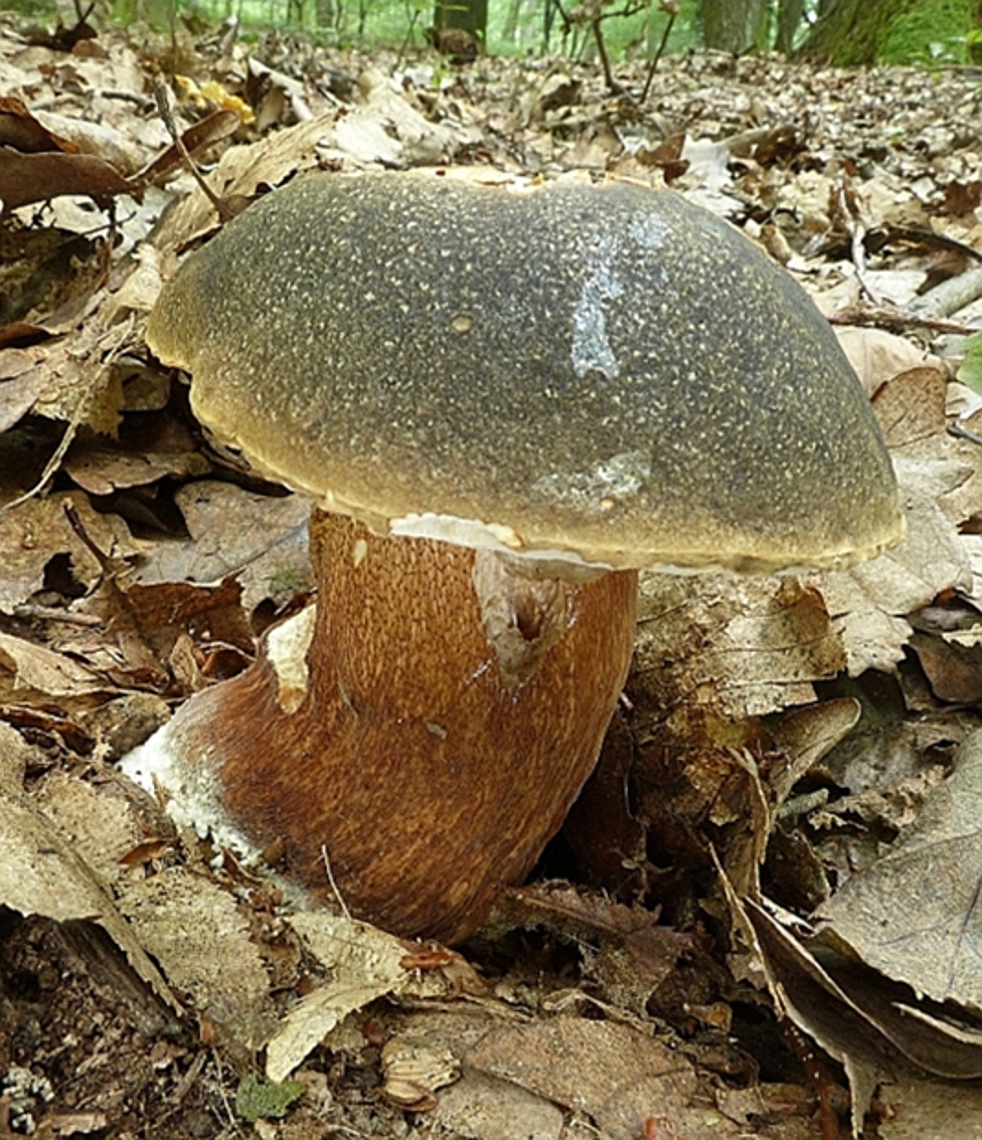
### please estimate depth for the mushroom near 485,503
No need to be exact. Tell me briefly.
Depth: 208 millimetres.

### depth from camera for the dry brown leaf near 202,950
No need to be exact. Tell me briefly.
That's 248 millimetres.

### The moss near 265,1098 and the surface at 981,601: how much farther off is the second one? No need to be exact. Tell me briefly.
Depth difference is 121 millimetres.

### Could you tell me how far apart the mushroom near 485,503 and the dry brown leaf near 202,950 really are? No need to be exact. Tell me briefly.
About 86 millimetres apart.

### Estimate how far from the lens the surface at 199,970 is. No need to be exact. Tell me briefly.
244 millimetres.

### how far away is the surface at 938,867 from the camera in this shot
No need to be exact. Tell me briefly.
Depth: 272 millimetres.

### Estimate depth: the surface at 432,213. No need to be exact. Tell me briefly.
225 millimetres.

